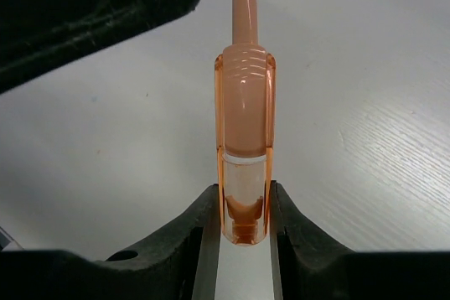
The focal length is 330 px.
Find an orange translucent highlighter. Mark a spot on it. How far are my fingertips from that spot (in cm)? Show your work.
Where the fingertips would meet: pixel (245, 192), depth ≈ 14.9 cm
Orange translucent highlighter: pixel (245, 114), depth ≈ 14.0 cm
Ahead = object depth - fingertip depth = 14.0 - 14.9 = -0.9 cm
Right of the fingertips ≈ 0.0 cm
Down from the fingertips ≈ -3.4 cm
Straight-line distance = √(ahead² + right² + down²) = √((-0.9)² + 0.0² + (-3.4)²) = 3.5 cm
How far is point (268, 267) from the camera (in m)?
0.243
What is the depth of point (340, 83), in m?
0.260
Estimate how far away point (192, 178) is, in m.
0.261
